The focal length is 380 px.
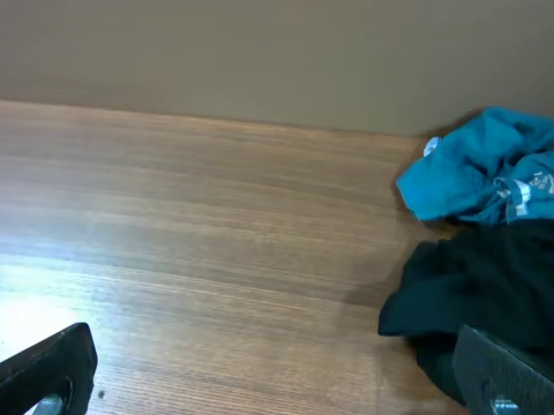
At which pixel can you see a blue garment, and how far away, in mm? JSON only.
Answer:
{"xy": [507, 173], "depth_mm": 423}

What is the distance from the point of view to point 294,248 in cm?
42.8

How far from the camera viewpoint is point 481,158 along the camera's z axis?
433 millimetres

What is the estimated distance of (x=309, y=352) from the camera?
1.219 ft

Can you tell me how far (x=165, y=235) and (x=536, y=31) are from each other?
44.4 centimetres

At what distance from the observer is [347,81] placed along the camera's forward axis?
44.5 centimetres

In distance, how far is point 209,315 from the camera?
1.287ft

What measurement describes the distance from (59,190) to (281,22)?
0.34 metres

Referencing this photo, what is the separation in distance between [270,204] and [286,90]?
146mm

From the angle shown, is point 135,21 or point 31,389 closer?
point 31,389

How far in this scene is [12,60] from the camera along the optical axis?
489mm

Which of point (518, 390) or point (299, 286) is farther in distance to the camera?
point (299, 286)

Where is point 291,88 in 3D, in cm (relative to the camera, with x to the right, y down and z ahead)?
(1.8, -14.9, 46.6)

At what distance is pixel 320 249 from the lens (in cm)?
42.7

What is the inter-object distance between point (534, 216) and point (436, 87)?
0.18 meters

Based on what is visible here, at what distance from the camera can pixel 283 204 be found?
1.502 feet

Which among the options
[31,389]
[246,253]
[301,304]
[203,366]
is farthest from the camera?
[246,253]

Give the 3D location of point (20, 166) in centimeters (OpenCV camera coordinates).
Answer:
(-33.9, -5.4, 49.6)
